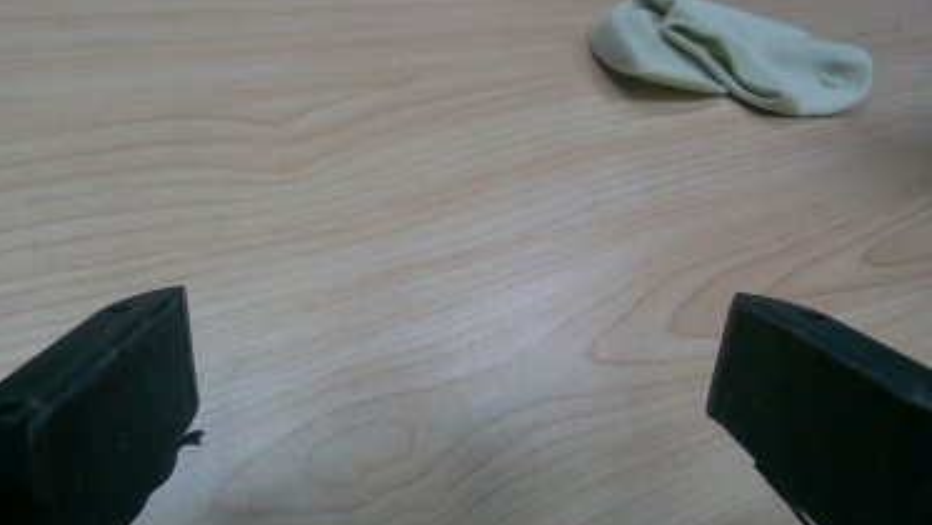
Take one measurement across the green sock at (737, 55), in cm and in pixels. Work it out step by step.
Physical size: about 12.8 cm
Endpoints: (599, 21), (868, 88)
Apparent size = sqrt((868 - 599)^2 + (88 - 21)^2) = 277 px
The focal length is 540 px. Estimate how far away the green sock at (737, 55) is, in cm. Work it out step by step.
Distance = focal length * physical size / apparent size = 540 * 12.8 / 277 = 25.0 cm
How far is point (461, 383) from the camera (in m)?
0.135
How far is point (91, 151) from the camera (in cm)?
17.0
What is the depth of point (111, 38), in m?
0.210
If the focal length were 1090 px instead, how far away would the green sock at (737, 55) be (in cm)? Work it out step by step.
Distance = focal length * physical size / apparent size = 1090 * 12.8 / 277 = 50.4 cm
